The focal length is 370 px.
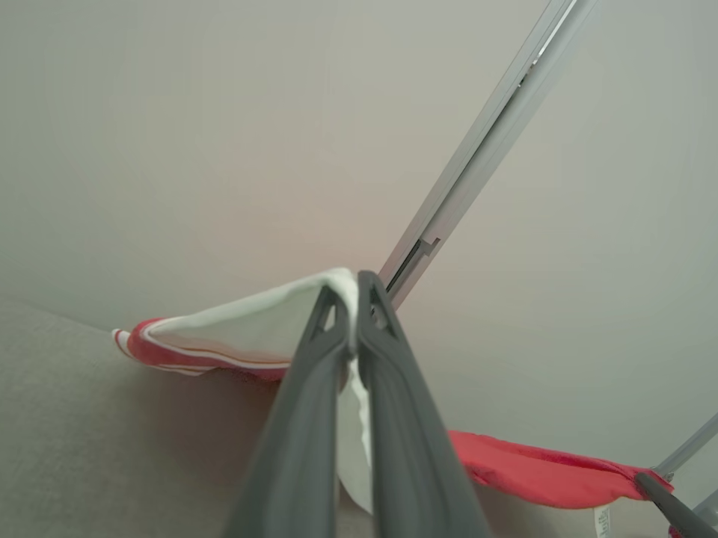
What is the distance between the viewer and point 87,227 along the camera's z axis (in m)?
0.502

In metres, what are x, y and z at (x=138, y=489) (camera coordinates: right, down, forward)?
(-0.128, 0.128, 0.211)

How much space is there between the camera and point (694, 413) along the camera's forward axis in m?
0.939

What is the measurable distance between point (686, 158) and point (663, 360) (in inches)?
18.93

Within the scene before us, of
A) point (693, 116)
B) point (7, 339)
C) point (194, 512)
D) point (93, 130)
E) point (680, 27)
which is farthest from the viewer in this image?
point (693, 116)

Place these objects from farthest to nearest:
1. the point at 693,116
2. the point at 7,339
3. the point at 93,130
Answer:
the point at 693,116 → the point at 93,130 → the point at 7,339

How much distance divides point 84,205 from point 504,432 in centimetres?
93.1

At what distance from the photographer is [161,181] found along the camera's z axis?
19.39 inches

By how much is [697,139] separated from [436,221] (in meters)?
0.490

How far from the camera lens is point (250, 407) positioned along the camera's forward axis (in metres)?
0.315

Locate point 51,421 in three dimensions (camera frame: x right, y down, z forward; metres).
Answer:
(-0.187, 0.093, 0.219)

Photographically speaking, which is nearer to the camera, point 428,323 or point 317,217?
point 317,217

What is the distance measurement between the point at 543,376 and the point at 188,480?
0.764m

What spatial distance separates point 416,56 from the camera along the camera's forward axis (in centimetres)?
48.2

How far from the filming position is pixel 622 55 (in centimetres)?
52.8

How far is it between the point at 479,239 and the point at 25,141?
66.5 centimetres

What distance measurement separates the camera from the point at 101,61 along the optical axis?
421 millimetres

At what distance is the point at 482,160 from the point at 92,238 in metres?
0.586

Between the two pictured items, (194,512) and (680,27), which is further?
(680,27)

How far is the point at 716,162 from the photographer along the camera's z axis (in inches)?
24.84

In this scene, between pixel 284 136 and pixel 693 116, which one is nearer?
pixel 284 136

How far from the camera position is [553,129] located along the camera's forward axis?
561 mm

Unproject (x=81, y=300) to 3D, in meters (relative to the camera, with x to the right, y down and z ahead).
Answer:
(-0.418, 0.047, 0.545)
